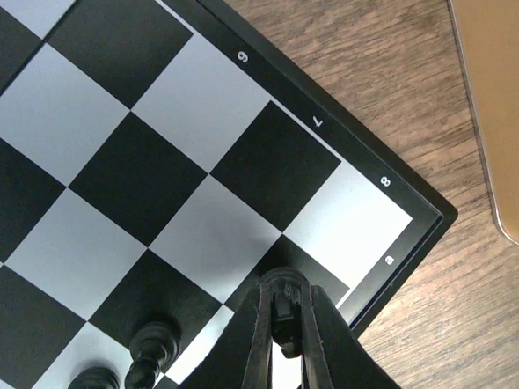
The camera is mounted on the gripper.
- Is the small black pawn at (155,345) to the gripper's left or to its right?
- left
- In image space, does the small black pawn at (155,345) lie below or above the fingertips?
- below
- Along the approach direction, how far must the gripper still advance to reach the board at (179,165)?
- 3 centimeters
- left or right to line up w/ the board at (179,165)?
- left
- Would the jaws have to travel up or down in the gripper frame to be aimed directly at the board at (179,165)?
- up
